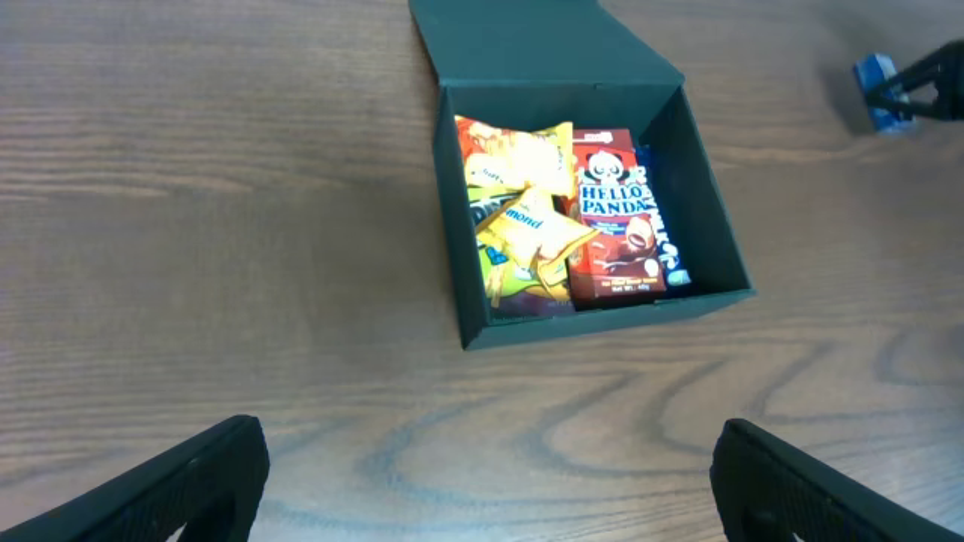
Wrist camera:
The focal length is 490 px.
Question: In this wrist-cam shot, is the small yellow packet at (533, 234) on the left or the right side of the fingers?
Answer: right

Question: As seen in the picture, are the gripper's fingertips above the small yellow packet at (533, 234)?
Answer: no

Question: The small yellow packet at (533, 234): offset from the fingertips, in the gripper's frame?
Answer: right: 1.3 inches, down: 2.1 inches, forward: 9.6 inches

